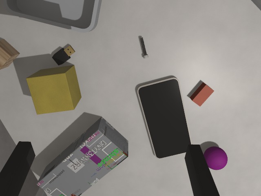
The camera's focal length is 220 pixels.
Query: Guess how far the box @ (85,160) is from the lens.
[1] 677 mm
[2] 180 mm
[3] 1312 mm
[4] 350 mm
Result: 4
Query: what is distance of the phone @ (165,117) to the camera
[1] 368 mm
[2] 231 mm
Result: 1
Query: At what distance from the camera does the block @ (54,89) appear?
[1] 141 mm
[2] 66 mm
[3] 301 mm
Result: 3
